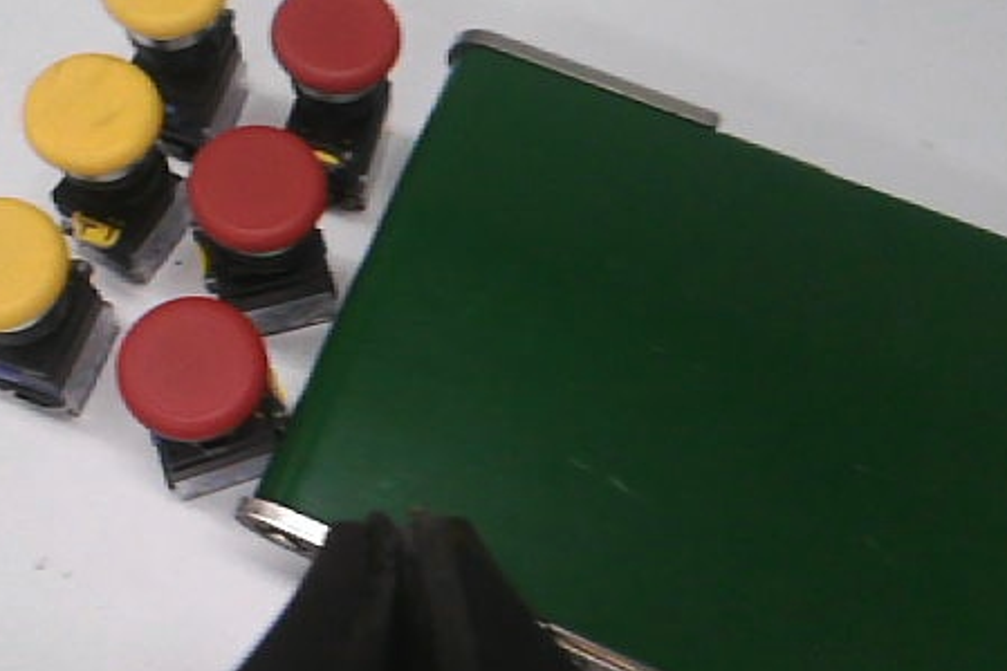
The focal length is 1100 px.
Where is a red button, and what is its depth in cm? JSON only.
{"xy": [193, 366], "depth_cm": 27.6}
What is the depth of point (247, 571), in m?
0.33
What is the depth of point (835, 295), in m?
0.30
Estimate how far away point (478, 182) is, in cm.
30.6
